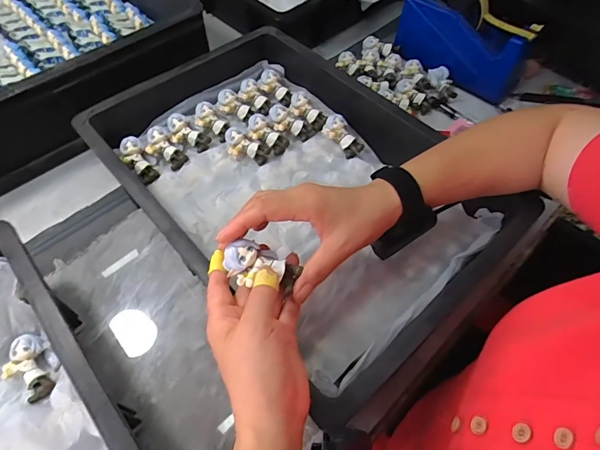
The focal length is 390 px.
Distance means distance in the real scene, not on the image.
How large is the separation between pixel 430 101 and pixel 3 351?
60.0 centimetres

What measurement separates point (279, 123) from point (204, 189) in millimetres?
139

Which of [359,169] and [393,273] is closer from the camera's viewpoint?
[393,273]

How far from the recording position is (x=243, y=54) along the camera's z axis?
0.584 m

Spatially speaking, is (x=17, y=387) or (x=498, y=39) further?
(x=498, y=39)

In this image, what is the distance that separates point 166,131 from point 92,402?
13.50 inches

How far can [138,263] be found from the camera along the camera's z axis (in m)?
0.467

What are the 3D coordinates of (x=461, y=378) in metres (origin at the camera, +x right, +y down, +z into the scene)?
(0.135, 0.127, 0.325)

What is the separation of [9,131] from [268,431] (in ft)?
1.616

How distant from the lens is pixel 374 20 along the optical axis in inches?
28.21

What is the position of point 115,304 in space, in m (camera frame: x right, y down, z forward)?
(-0.208, 0.089, 0.441)

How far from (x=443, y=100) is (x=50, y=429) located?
60.6 cm

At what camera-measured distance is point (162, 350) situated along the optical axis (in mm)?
411

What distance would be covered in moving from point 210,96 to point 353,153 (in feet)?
0.750

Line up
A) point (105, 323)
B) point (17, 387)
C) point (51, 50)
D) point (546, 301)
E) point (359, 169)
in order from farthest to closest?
point (51, 50), point (359, 169), point (105, 323), point (17, 387), point (546, 301)

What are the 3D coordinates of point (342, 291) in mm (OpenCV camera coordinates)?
(44, 69, 405)

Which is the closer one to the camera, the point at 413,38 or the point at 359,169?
the point at 359,169

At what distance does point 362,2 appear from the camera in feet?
1.986

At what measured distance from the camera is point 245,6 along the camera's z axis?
0.628 m

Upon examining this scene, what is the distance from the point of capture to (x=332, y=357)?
14.61 inches

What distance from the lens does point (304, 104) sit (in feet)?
1.763

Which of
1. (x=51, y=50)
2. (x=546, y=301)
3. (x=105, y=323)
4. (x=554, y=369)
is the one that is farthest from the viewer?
(x=51, y=50)

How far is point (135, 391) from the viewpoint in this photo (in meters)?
0.388
